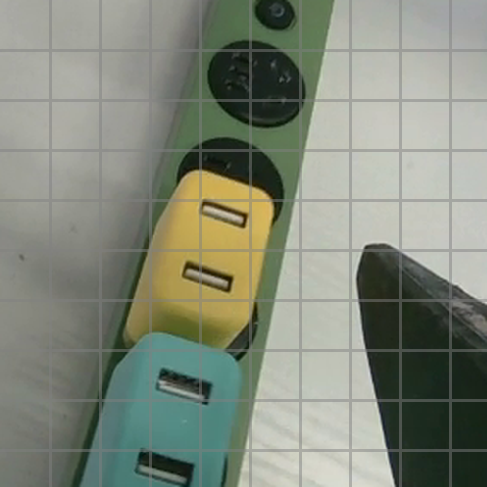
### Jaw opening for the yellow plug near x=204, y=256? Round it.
around 0.03 meters

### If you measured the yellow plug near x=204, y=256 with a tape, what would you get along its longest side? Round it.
around 0.04 meters

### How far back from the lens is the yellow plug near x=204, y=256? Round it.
around 0.18 meters

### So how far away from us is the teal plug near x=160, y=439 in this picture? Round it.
around 0.16 meters

